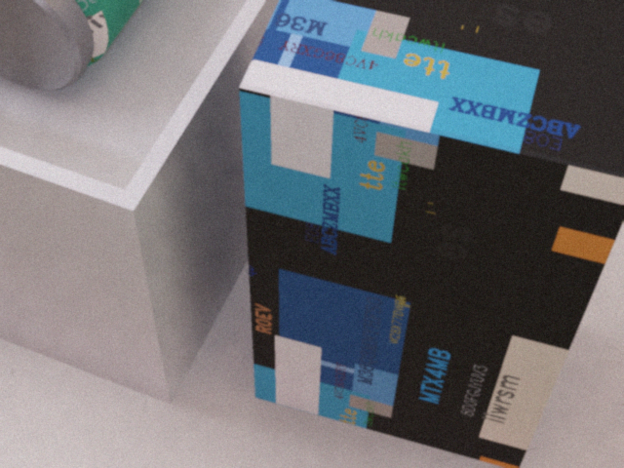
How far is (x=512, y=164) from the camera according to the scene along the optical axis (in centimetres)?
26.5

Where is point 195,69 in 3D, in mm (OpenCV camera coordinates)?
(-53, -75, 501)

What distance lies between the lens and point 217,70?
341 mm

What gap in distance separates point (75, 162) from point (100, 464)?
0.138 meters

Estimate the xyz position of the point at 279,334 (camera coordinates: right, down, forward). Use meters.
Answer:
(-0.011, 0.033, 0.366)

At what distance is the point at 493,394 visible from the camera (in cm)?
35.5

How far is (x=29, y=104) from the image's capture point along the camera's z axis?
0.487m

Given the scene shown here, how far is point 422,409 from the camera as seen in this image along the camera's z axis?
1.240ft

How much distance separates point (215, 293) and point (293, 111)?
15.6 centimetres

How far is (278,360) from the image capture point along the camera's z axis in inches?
14.96

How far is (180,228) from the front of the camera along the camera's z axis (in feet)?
1.159

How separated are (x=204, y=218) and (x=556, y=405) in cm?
14.9

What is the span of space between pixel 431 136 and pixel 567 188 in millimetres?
35

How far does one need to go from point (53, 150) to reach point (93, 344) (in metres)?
0.115

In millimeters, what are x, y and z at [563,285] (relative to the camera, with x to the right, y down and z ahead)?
(68, 14, 298)

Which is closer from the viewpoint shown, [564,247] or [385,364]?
[564,247]

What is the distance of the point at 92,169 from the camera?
0.467 m

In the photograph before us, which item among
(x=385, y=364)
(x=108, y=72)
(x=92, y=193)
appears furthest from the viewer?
(x=108, y=72)

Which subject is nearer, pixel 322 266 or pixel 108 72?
pixel 322 266

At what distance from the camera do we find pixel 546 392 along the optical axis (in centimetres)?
34.5

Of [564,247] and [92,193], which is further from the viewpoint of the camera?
[92,193]

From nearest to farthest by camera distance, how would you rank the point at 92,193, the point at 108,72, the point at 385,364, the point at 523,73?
the point at 523,73, the point at 92,193, the point at 385,364, the point at 108,72

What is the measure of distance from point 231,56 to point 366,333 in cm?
9.7
